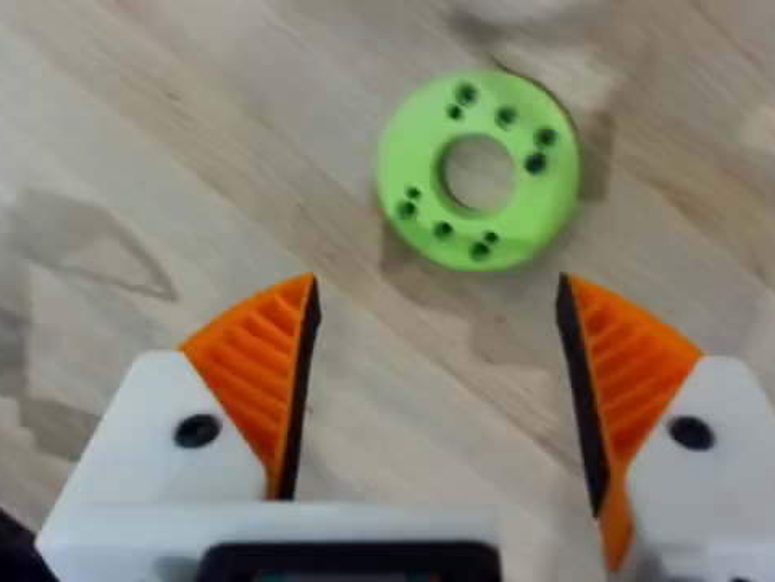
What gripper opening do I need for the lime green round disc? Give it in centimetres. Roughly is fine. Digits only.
9

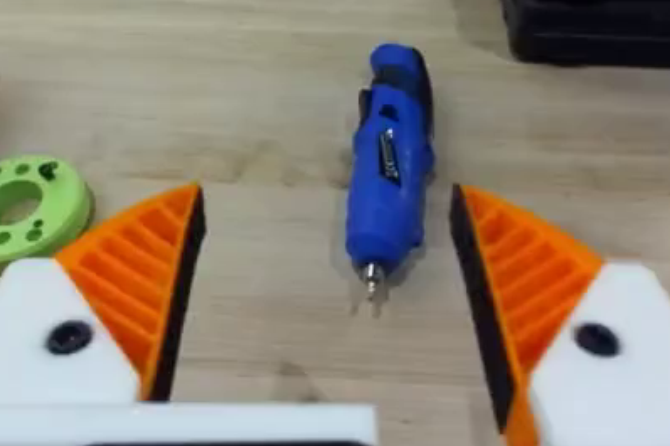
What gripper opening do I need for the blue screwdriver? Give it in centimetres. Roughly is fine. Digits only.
5

